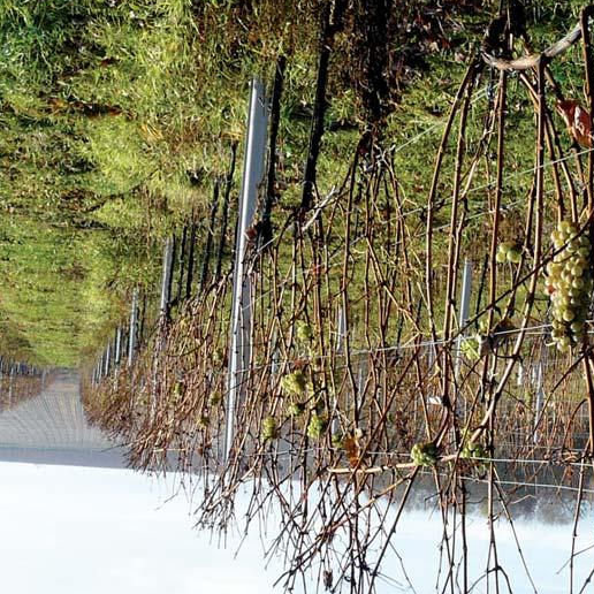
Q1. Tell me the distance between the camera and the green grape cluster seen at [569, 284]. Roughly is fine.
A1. about 1.8 m

